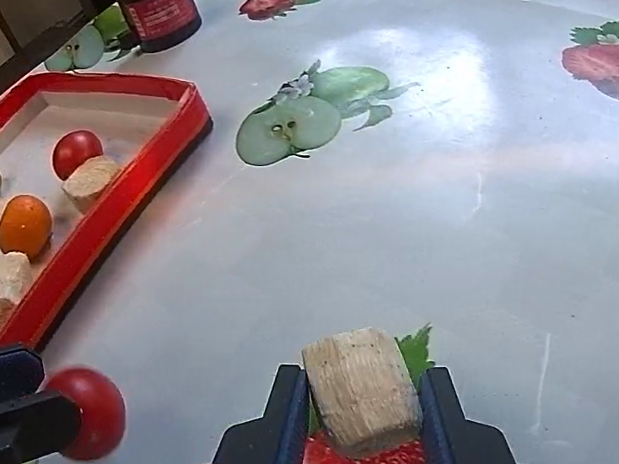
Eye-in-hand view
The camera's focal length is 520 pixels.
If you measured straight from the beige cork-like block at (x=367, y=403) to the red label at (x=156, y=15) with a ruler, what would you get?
36.2 centimetres
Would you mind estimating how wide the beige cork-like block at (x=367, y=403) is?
2.2 centimetres
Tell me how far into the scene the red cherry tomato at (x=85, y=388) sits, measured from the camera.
14.3 centimetres
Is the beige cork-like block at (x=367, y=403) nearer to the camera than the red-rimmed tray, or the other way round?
the beige cork-like block
